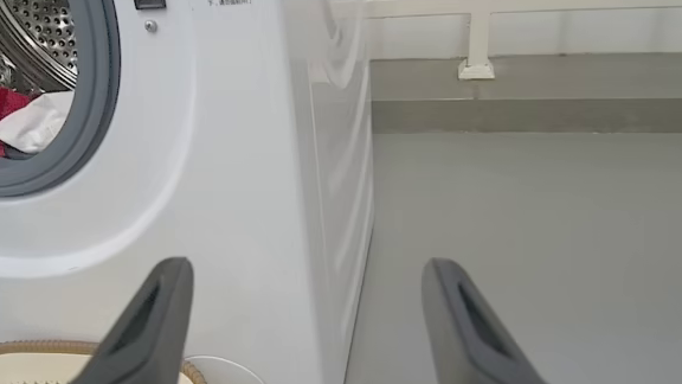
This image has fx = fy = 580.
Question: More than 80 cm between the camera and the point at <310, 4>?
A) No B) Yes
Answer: A) No

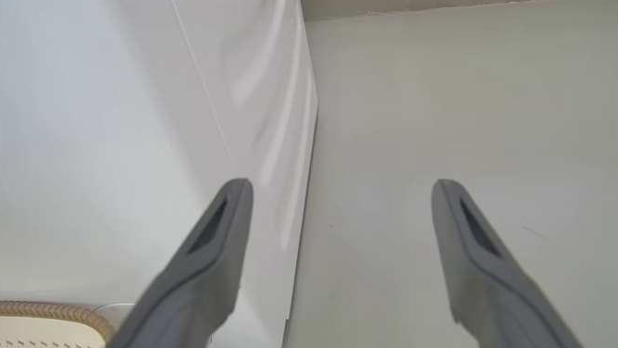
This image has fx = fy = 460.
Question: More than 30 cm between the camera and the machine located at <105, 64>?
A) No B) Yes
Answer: A) No

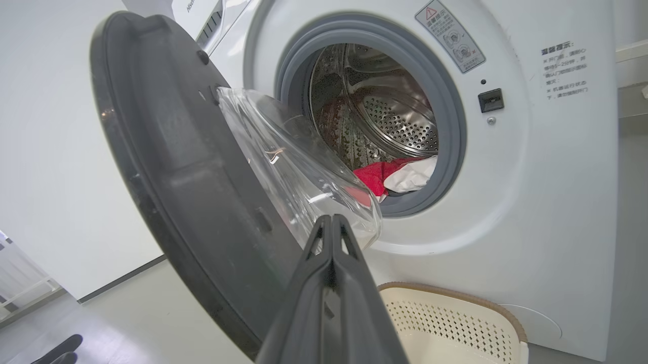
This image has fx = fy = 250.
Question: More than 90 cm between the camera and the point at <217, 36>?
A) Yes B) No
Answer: B) No

